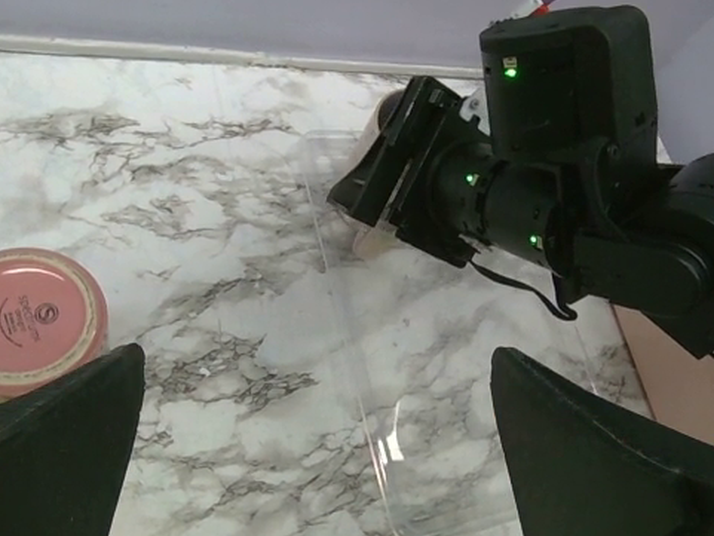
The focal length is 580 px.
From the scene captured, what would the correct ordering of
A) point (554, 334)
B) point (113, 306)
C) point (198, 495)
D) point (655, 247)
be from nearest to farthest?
point (655, 247) < point (198, 495) < point (113, 306) < point (554, 334)

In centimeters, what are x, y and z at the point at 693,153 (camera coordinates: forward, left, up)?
(79.9, -45.7, 15.5)

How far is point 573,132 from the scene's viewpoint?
0.886 feet

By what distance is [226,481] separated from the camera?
1.375ft

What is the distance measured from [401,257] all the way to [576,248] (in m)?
0.29

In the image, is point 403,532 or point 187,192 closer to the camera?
point 403,532

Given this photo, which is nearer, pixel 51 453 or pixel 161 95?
pixel 51 453

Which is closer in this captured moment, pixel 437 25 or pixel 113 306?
pixel 113 306

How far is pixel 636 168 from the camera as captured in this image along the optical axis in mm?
278

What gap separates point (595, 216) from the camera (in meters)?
0.27

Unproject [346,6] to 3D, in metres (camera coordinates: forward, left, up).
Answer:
(0.582, 0.011, 0.258)

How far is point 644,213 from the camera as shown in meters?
0.26

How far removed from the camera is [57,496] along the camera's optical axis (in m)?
0.10

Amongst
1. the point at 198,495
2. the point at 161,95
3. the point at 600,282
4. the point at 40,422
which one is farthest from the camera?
the point at 161,95

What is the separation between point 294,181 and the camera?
1.809ft

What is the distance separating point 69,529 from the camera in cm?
10.5

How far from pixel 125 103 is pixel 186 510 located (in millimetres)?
352

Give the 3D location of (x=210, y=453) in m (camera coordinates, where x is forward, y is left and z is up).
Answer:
(0.423, 0.109, -0.137)

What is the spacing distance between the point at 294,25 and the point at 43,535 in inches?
22.48

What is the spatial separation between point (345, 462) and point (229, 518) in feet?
0.32

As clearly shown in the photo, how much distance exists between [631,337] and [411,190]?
36.6 cm

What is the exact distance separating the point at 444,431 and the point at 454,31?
17.09 inches

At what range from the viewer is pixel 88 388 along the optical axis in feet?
0.38
